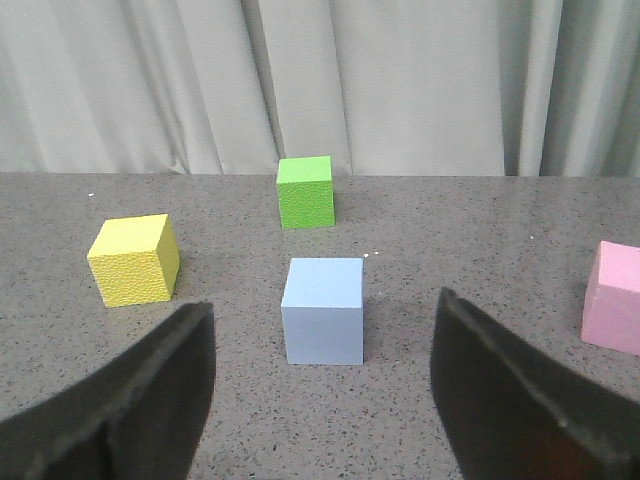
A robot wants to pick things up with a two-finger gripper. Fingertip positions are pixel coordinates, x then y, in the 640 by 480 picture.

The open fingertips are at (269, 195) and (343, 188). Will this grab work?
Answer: Yes

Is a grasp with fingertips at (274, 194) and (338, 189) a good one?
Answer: Yes

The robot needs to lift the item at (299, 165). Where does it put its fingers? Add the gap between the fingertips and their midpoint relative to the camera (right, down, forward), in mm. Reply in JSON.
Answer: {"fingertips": [[272, 195], [340, 190]], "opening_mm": 80, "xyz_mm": [-17, -29, 566]}

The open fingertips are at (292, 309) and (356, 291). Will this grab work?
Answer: No

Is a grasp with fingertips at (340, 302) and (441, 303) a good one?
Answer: No

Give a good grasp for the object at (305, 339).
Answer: [[276, 310], [376, 311]]

